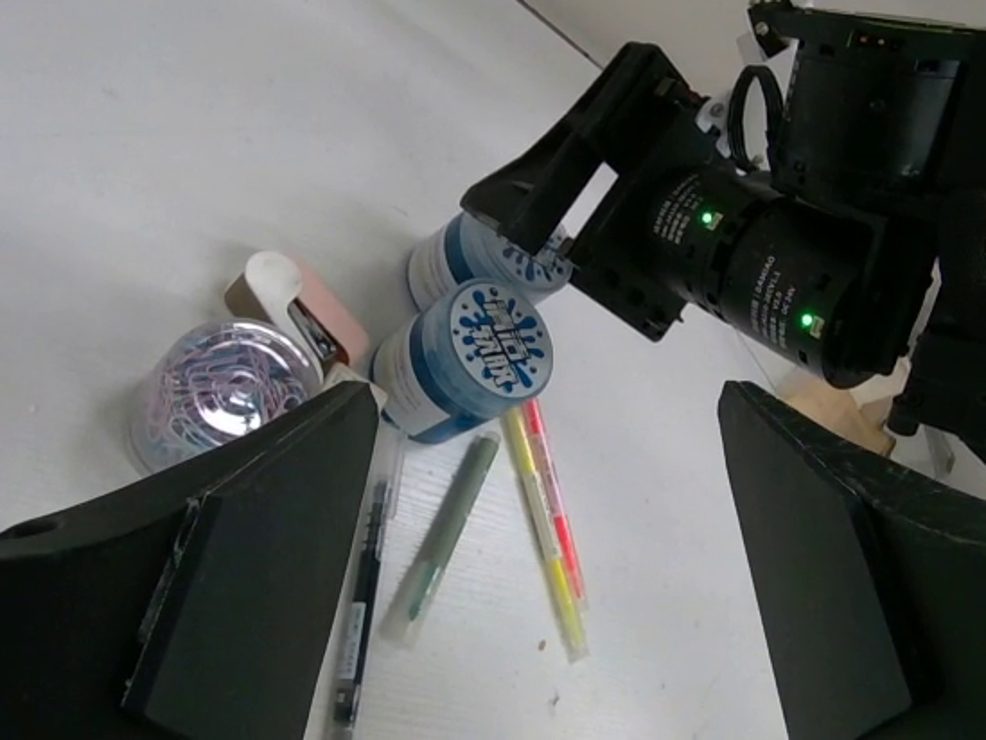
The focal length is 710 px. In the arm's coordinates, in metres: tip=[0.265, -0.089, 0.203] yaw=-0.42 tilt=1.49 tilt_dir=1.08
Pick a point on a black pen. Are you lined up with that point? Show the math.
Black pen: pixel (349, 676)
Going straight down, the gripper lands at: (226, 567)
Offset right in the image ≈ 0.056 m
Offset up in the image ≈ -0.035 m
Image right, in the arm's axes = (cos(yaw), sin(yaw)) = (cos(-0.42), sin(-0.42)) = (0.913, -0.408)
Image up, in the arm's axes = (-sin(yaw), cos(yaw)) = (0.408, 0.913)
Move = offset right · image right + offset up · image up = 0.056 · (0.913, -0.408) + (-0.035) · (0.408, 0.913) = (0.037, -0.055) m
Goal = tip + move = (0.265, -0.089) + (0.037, -0.055) = (0.302, -0.144) m
Distance to move = √(0.037² + (-0.055)²) = 0.066 m
Lined up (within 0.02 m)? 0.066 ≥ 0.02, so no
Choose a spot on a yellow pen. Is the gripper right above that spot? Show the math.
Yellow pen: pixel (564, 622)
Going straight down, the gripper lands at: (226, 567)
Offset right in the image ≈ 0.177 m
Offset up in the image ≈ 0.000 m
Image right, in the arm's axes = (cos(yaw), sin(yaw)) = (cos(-0.42), sin(-0.42)) = (0.913, -0.408)
Image up, in the arm's axes = (-sin(yaw), cos(yaw)) = (0.408, 0.913)
Move = offset right · image right + offset up · image up = 0.177 · (0.913, -0.408) + 0.000 · (0.408, 0.913) = (0.162, -0.072) m
Goal = tip + move = (0.265, -0.089) + (0.162, -0.072) = (0.427, -0.161) m
Distance to move = √(0.162² + (-0.072)²) = 0.177 m
Lined up (within 0.02 m)? 0.177 ≥ 0.02, so no
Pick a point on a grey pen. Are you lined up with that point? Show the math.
Grey pen: pixel (413, 597)
Going straight down, the gripper lands at: (226, 567)
Offset right in the image ≈ 0.083 m
Offset up in the image ≈ 0.000 m
Image right, in the arm's axes = (cos(yaw), sin(yaw)) = (cos(-0.42), sin(-0.42)) = (0.913, -0.408)
Image up, in the arm's axes = (-sin(yaw), cos(yaw)) = (0.408, 0.913)
Move = offset right · image right + offset up · image up = 0.083 · (0.913, -0.408) + 0.000 · (0.408, 0.913) = (0.076, -0.034) m
Goal = tip + move = (0.265, -0.089) + (0.076, -0.034) = (0.341, -0.123) m
Distance to move = √(0.076² + (-0.034)²) = 0.083 m
Lined up (within 0.02 m)? 0.083 ≥ 0.02, so no
